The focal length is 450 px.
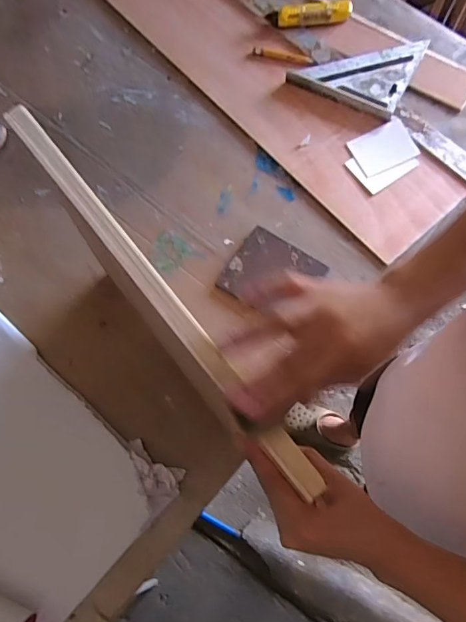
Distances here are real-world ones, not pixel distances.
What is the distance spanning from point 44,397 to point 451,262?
53.0cm

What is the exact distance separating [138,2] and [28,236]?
0.474 meters

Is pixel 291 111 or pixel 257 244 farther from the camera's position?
pixel 291 111

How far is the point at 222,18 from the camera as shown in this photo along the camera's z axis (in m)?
0.876

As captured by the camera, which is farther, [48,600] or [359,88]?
[359,88]

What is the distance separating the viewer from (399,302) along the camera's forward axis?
36.1 cm

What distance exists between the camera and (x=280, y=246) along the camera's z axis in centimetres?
69.3

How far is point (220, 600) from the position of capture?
113.4 cm

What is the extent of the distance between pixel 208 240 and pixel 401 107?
1.259ft

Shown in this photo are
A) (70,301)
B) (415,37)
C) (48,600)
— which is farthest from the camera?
(415,37)

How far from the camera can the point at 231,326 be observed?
2.136ft

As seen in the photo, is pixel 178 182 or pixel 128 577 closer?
pixel 128 577

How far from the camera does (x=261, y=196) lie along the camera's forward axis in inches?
29.18

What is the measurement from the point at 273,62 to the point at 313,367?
67.5 centimetres

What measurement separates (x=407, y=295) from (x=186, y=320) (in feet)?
0.585

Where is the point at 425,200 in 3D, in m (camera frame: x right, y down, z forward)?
(0.300, -0.160, 0.728)

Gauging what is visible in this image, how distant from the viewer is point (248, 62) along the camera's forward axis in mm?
841

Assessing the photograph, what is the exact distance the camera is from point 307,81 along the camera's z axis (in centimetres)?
81.1

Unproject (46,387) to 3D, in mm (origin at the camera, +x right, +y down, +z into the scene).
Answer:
(-259, 114, 624)

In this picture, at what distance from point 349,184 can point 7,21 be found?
643 millimetres

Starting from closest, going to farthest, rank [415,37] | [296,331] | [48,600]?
1. [296,331]
2. [48,600]
3. [415,37]

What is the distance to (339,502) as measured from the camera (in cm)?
33.7

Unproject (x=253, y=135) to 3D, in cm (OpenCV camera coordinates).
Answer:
(3.5, -26.7, 78.6)
